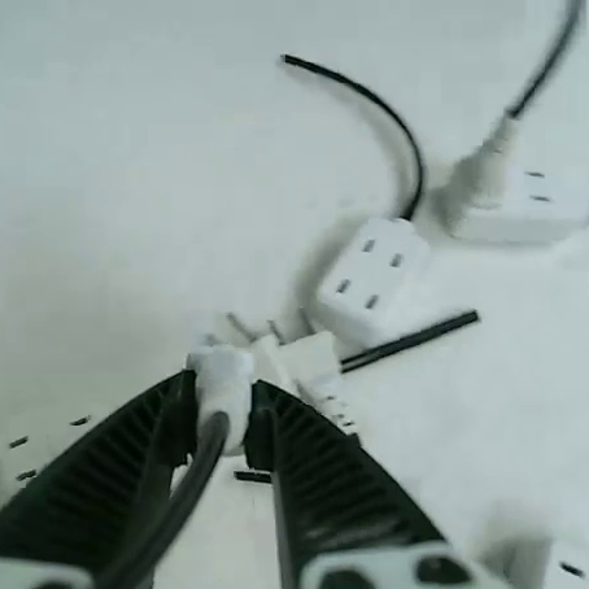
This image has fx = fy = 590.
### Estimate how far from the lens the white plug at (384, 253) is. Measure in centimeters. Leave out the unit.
22.4

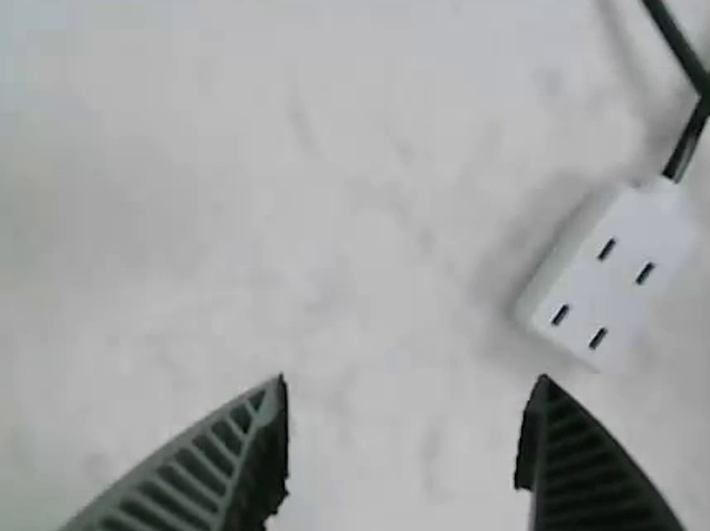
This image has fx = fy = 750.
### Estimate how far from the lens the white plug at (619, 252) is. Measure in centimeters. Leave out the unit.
20.3

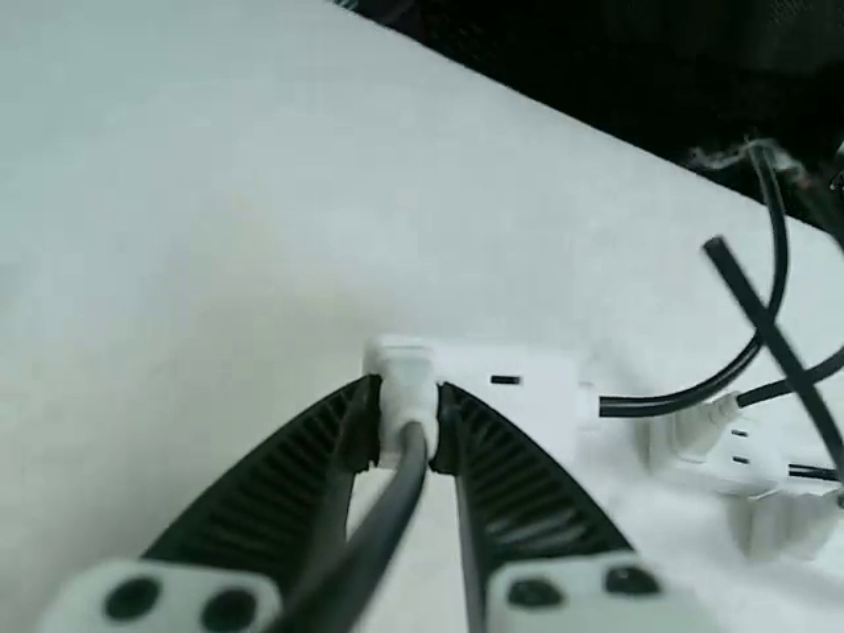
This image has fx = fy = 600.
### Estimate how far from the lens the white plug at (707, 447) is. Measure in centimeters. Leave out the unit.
24.2

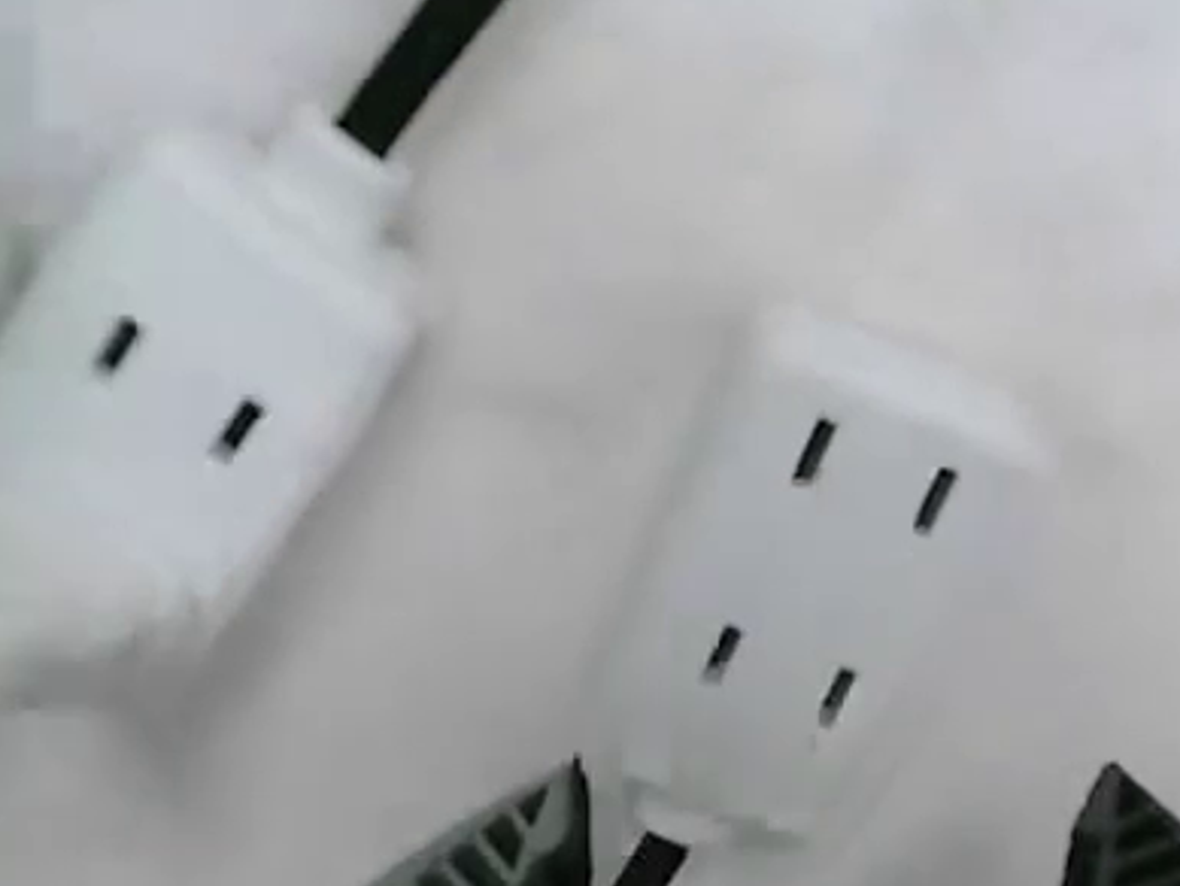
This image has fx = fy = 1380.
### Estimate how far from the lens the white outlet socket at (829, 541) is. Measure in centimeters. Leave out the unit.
13.9

